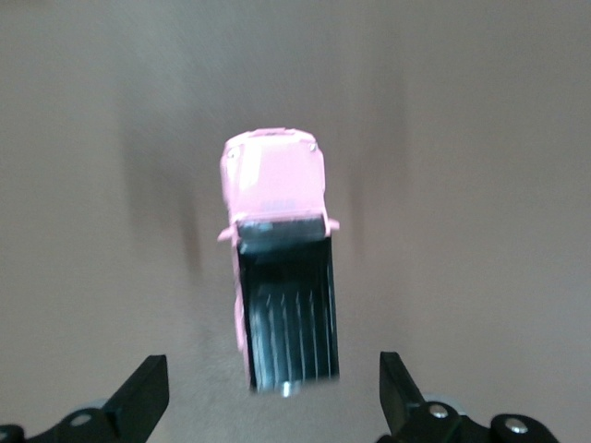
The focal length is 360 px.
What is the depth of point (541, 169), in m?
0.224
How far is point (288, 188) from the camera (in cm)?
14.7
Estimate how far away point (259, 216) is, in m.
0.144
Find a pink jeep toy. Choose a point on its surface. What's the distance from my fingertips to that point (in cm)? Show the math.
Where the fingertips would meet: pixel (275, 360), depth ~ 16.4 cm
Pink jeep toy: pixel (280, 230), depth ~ 14.3 cm
Ahead = object depth - fingertip depth = 14.3 - 16.4 = -2.1 cm
Right of the fingertips ~ 0.3 cm
Down from the fingertips ~ -6.0 cm
Distance = sqrt(ahead**2 + right**2 + down**2) = sqrt((-2.1)**2 + 0.3**2 + (-6.0)**2) = 6.4 cm
